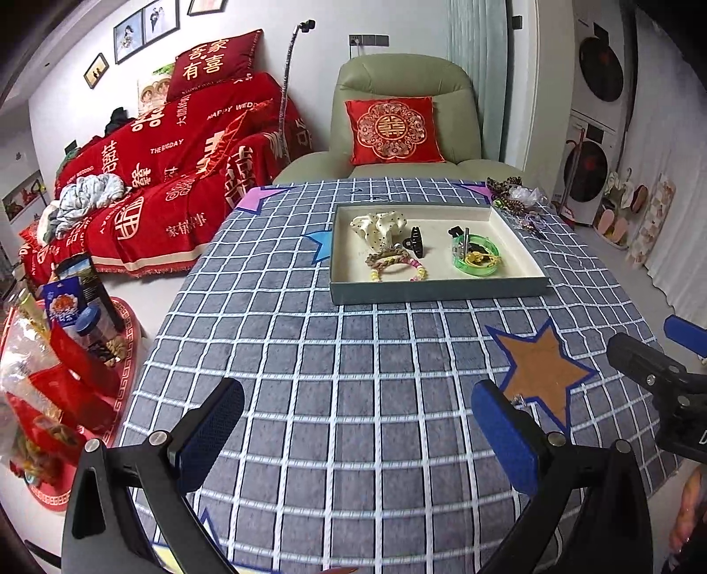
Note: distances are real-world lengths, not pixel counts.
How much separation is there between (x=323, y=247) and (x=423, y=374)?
0.830 ft

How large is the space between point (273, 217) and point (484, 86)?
1.352m

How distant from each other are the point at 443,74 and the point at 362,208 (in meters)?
1.256

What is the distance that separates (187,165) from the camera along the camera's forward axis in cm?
130.8

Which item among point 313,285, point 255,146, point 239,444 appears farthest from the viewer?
point 255,146

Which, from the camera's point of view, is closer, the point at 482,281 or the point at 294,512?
the point at 294,512

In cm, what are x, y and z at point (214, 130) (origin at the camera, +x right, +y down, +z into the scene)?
(-86.1, -104.4, 124.9)

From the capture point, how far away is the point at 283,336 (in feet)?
0.963

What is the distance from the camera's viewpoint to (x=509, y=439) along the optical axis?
7.0cm

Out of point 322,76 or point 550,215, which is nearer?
point 550,215

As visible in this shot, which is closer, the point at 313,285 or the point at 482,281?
the point at 482,281

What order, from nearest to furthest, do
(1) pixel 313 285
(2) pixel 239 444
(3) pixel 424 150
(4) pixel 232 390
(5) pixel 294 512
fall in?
1. (4) pixel 232 390
2. (5) pixel 294 512
3. (2) pixel 239 444
4. (1) pixel 313 285
5. (3) pixel 424 150

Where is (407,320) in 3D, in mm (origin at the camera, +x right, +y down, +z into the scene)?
(58, 21, 304)

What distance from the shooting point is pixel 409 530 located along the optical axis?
6.01 inches

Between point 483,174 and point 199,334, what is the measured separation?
3.554 ft

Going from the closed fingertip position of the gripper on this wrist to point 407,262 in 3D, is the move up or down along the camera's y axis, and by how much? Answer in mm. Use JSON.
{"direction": "up", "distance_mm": 90}

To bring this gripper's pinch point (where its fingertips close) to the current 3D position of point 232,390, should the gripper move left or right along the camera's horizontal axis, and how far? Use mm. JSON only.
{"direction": "left", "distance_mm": 48}

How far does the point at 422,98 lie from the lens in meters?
1.027

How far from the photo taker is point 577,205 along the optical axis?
1439 millimetres

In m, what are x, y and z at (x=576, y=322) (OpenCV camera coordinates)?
(0.301, 0.027, 0.283)

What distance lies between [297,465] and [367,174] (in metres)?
1.014

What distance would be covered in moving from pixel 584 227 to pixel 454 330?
2254mm

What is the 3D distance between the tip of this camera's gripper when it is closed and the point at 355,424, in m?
0.118

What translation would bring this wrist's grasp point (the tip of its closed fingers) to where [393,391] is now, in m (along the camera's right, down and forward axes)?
(0.035, 0.049, 0.113)

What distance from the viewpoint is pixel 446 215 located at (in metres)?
0.460

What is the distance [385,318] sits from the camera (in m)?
0.308

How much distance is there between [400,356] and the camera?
10.64 inches
